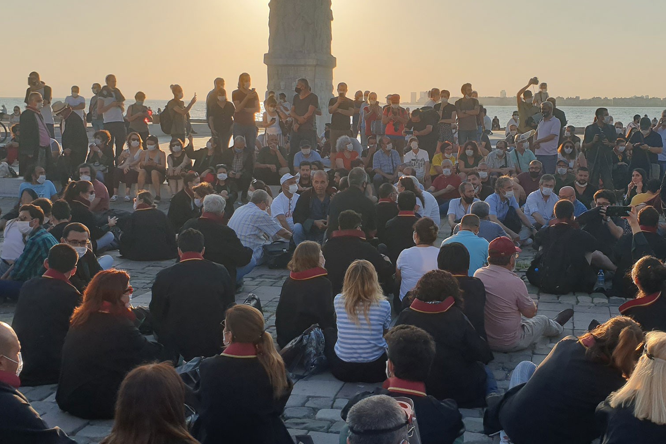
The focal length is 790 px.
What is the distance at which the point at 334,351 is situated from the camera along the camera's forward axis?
6139 millimetres

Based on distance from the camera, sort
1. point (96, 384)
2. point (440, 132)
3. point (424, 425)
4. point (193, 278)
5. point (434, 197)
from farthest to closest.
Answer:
point (440, 132) > point (434, 197) > point (193, 278) > point (96, 384) > point (424, 425)

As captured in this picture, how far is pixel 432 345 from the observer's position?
159 inches

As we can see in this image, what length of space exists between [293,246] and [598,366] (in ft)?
20.2

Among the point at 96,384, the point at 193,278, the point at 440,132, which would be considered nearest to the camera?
the point at 96,384

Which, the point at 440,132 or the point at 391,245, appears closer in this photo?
the point at 391,245

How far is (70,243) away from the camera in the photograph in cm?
718

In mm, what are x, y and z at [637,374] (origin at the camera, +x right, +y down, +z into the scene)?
(1441, 721, 3798)

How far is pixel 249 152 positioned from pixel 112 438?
10657 mm

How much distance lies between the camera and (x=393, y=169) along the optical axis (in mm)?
13937

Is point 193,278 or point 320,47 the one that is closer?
point 193,278

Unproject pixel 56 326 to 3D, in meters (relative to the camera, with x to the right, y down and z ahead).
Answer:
(-2.09, 0.79, 5.96)

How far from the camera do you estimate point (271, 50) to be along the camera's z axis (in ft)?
58.6

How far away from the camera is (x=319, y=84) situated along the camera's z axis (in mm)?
17959

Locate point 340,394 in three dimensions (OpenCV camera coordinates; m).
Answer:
(0.06, 1.28, 5.89)

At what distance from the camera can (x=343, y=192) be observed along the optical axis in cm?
941

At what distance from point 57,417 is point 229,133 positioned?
9.77m

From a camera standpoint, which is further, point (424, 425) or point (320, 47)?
point (320, 47)

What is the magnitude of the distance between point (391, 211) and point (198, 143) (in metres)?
16.4

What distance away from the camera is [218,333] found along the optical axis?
6337 mm

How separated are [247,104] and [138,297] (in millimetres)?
6719

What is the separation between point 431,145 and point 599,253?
7399 millimetres

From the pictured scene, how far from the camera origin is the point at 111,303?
5317 millimetres
